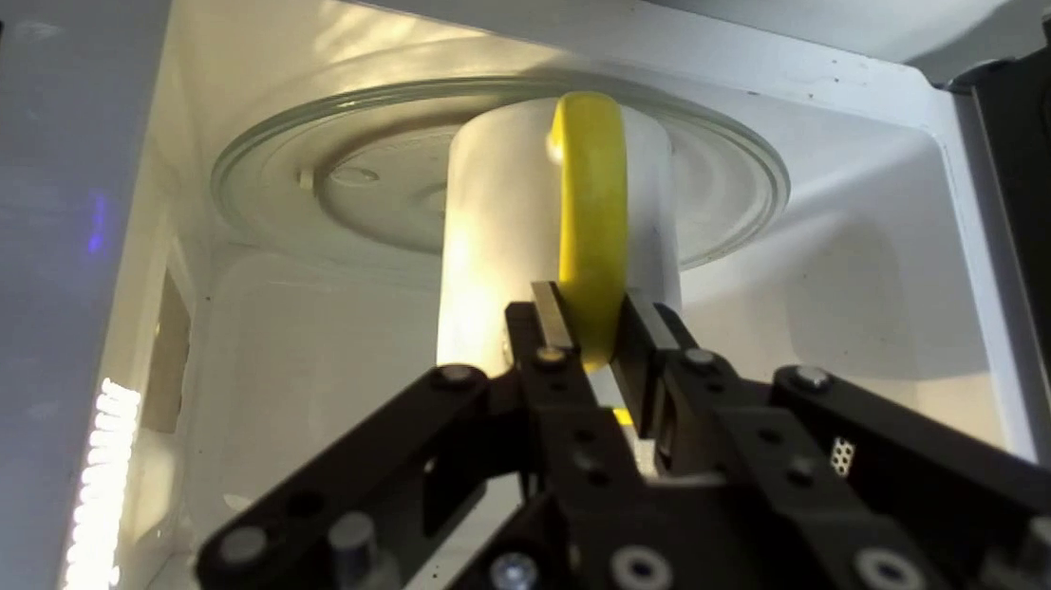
Operator: Looking at the yellow handle, how wide is it, in inches?
Robot: 0.6 inches
Operator: Longest visible extent of the yellow handle, in inches?
Robot: 2.8 inches
